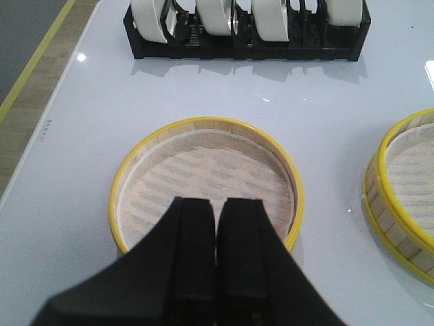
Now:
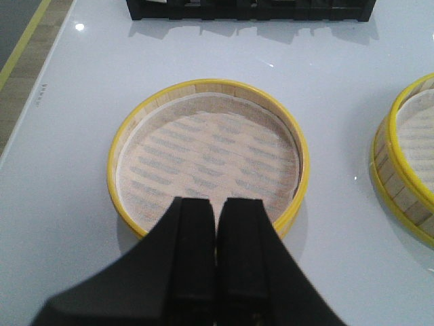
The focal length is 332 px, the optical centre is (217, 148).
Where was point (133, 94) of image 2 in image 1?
[134, 129]
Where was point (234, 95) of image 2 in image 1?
[231, 132]
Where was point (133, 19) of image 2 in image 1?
[135, 58]
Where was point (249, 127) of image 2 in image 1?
[246, 162]
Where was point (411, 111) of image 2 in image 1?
[400, 147]
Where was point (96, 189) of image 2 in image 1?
[97, 223]
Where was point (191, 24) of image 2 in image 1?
[190, 63]
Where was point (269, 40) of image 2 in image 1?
[264, 78]
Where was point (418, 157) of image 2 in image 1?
[408, 192]
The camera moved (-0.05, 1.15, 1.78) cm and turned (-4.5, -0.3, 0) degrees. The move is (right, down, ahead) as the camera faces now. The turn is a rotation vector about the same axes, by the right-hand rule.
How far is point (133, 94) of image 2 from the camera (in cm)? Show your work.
Match in image 1: (134, 129)
Lens distortion: small
Without the rotation = (134, 129) rotated by (4.5, 0.3, 0) degrees = (135, 103)
Shift in y = 103 - 94 = 9 px, too small to triangulate
Estimated depth: about 50.1 cm
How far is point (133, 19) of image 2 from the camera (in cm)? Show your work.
Match in image 1: (135, 58)
Lens distortion: small
Without the rotation = (135, 58) rotated by (4.5, 0.3, 0) degrees = (135, 29)
Shift in y = 29 - 19 = 10 px
Pixels from centre = 29 - 148 = -119 px
Depth = (focal length * move down - pixels from centre * move ahead) / shift = (332 * 1.15 - (-119) * 1.78) / 10 = (381.8 - (-211.82)) / 10 = 593.62 / 10 = 59.4 cm
